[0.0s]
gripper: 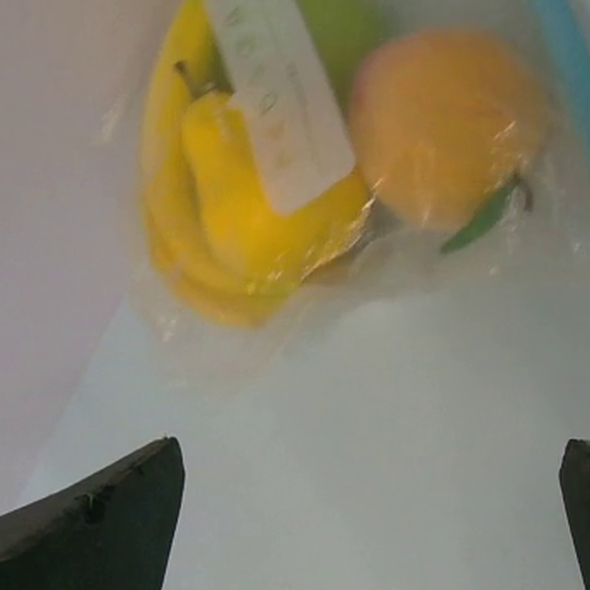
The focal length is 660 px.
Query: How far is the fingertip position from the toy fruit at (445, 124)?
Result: 15.8 centimetres
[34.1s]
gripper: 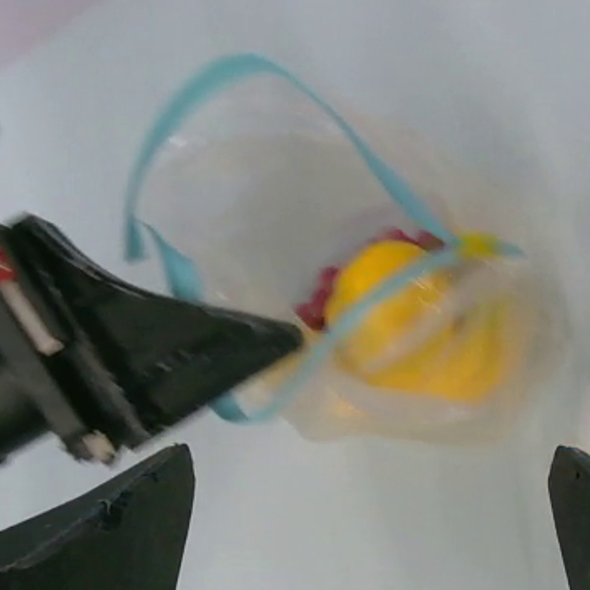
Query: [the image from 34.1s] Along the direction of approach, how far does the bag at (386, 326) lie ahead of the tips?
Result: 16.4 centimetres
